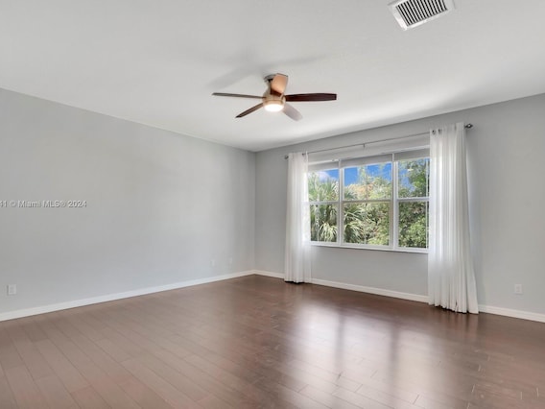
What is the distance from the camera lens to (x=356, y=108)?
13.6 ft

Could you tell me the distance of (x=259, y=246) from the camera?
6.65m

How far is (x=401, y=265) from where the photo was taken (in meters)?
4.66

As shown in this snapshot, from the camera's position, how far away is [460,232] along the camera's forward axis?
4003 millimetres

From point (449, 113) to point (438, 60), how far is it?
172 centimetres

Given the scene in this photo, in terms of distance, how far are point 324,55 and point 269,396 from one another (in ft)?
9.39

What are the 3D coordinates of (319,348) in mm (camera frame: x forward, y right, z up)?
(2837, 442, -1363)

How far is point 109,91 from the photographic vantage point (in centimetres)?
362

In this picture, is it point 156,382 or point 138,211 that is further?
point 138,211

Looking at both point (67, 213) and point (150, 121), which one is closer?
point (67, 213)

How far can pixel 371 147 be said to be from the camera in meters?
5.03

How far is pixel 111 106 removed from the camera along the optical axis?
4.09 metres

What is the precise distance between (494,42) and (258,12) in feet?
6.66

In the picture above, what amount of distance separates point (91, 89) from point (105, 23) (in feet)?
4.94

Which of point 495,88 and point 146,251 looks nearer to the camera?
point 495,88

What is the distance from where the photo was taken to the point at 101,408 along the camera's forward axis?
191 centimetres

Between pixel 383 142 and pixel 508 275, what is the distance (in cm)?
248

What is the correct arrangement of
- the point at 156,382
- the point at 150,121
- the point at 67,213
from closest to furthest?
the point at 156,382, the point at 67,213, the point at 150,121

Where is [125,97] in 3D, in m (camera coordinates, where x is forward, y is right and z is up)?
(3.79, -1.88, 1.36)

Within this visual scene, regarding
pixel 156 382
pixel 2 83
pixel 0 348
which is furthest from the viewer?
pixel 2 83

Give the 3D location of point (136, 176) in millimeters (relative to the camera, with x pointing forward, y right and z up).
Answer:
(4791, -2187, 456)

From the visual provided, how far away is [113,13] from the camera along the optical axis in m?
2.21

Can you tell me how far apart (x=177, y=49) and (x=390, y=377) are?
3.28m
